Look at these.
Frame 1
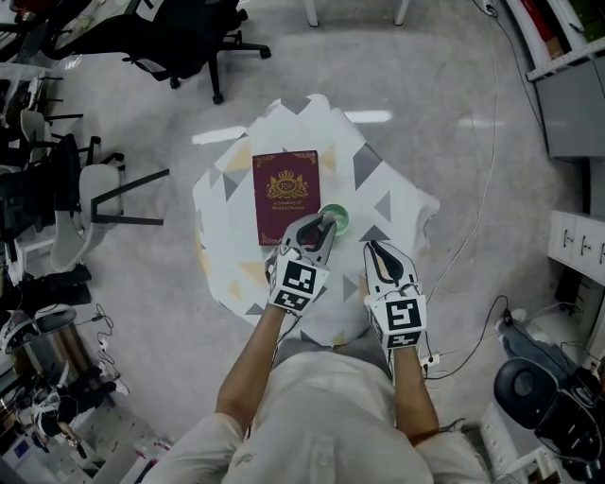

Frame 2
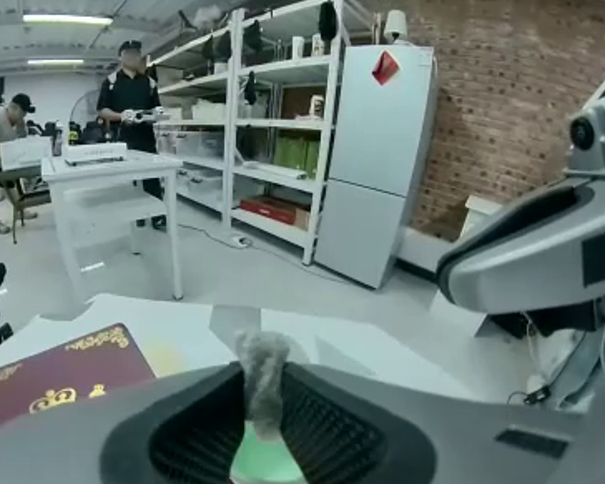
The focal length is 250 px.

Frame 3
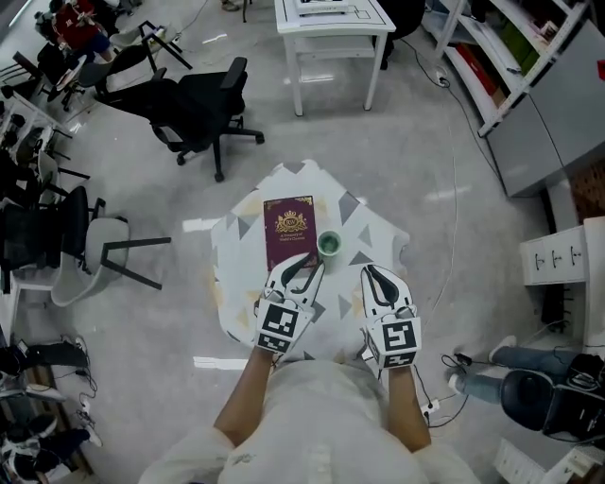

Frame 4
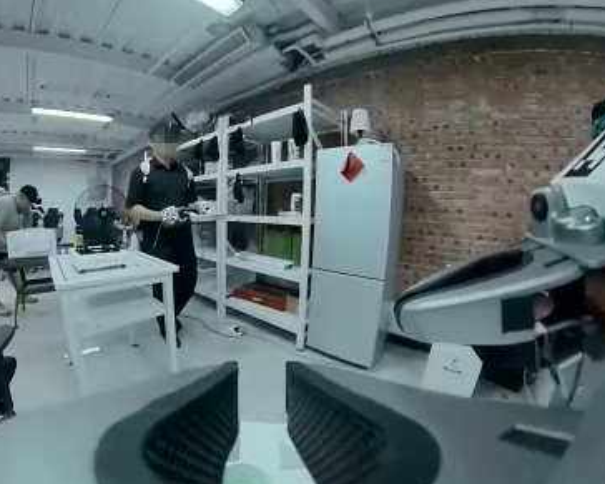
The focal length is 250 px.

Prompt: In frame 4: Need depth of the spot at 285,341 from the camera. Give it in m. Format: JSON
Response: {"result_m": 2.0}

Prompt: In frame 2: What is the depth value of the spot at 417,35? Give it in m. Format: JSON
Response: {"result_m": 1.6}

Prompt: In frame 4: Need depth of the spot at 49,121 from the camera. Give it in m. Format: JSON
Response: {"result_m": 2.9}

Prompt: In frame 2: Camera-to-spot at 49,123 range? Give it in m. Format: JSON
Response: {"result_m": 2.8}

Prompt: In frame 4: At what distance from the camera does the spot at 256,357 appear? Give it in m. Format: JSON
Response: {"result_m": 1.8}

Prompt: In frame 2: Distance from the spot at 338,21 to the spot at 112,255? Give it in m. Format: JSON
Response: {"result_m": 2.3}

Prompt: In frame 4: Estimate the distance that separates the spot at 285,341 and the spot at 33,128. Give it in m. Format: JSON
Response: {"result_m": 5.9}

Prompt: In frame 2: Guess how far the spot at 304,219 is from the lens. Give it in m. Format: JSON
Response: {"result_m": 2.1}

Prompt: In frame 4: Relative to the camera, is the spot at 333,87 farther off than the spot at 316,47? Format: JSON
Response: {"result": true}

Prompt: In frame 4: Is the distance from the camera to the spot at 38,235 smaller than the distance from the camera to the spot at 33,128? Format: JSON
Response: {"result": true}

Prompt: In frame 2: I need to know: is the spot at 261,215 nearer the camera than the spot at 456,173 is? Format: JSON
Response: {"result": false}

